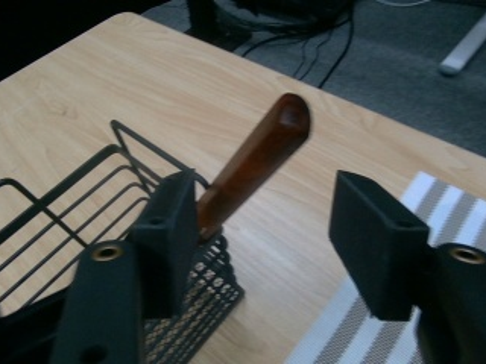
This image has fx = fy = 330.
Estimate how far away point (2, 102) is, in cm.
42.5
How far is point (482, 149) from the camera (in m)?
1.04
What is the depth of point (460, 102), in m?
1.16
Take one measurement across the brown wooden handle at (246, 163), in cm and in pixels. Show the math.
Physical size ≈ 1.4 cm
Opposite edges: (233, 153), (267, 180)
Size in the image = √((267 − 233)² + (180 − 153)²) = 43 px
